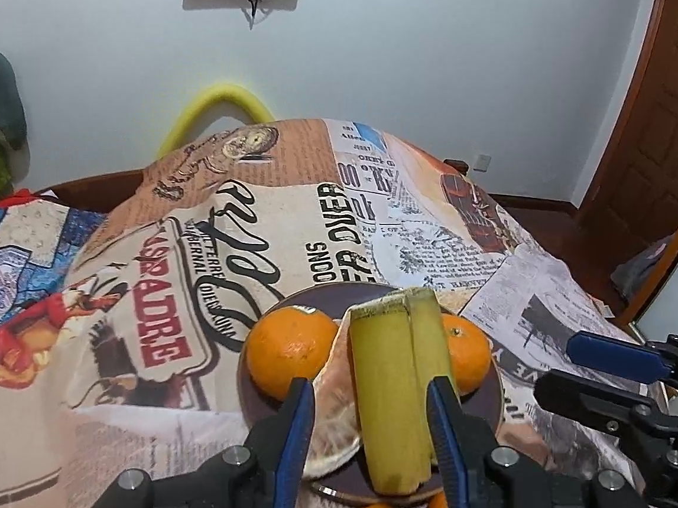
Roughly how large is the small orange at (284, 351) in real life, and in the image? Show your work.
Real span ~ 6.2 cm
Opposite edges: (258, 387), (316, 309)
Apparent span = sqrt((316 - 258)**2 + (387 - 309)**2) = 97 px
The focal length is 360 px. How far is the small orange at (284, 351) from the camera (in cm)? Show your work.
Distance = focal length * real span / apparent span = 360 * 6.2 / 97 = 23.0 cm
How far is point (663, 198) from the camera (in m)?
1.47
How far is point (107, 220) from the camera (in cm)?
45.4
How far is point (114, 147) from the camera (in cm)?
106.6
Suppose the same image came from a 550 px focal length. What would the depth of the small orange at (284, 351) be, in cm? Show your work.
Distance = focal length * real span / apparent span = 550 * 6.2 / 97 = 35.2 cm
